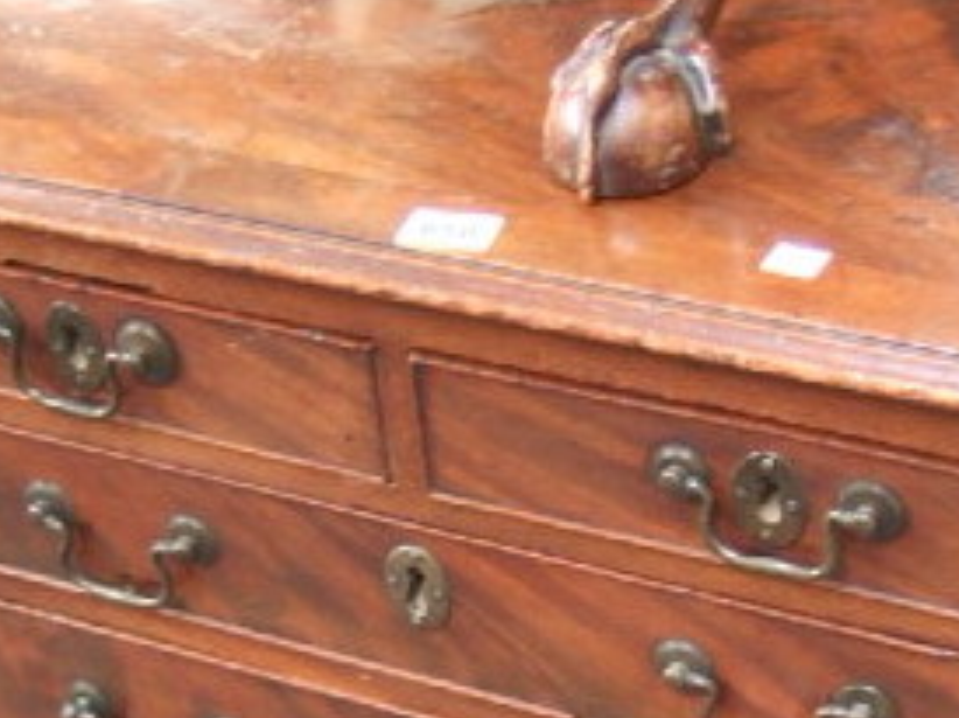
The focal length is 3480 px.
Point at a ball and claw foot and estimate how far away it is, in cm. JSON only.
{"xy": [635, 110], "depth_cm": 163.8}
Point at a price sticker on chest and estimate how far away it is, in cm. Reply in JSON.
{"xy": [449, 232], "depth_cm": 163.9}
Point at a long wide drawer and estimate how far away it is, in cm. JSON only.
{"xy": [533, 635], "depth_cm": 174.1}
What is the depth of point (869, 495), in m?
1.592
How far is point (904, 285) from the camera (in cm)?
157.6
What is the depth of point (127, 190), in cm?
169.8
